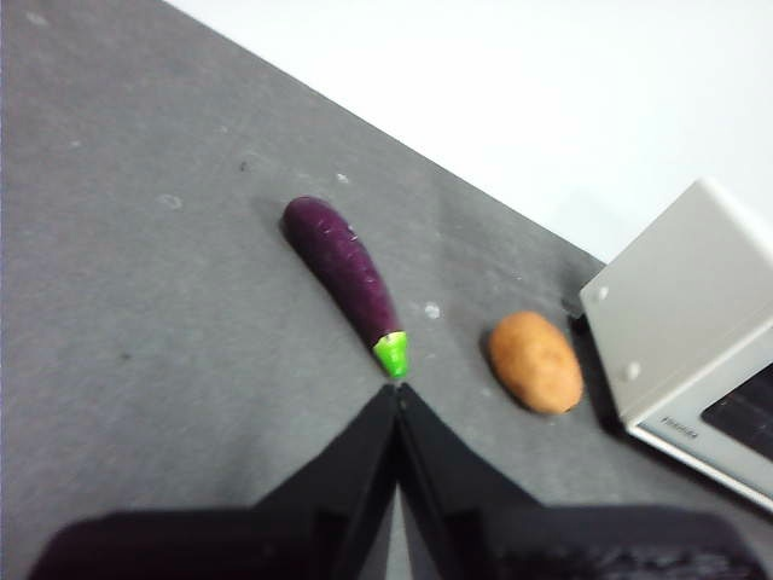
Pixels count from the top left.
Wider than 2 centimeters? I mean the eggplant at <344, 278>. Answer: Yes
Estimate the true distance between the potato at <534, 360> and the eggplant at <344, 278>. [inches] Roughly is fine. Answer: The distance is about 6 inches.
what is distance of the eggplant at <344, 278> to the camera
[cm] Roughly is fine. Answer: Around 41 centimeters.
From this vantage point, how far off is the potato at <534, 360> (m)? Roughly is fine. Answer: Somewhere near 0.44 meters.
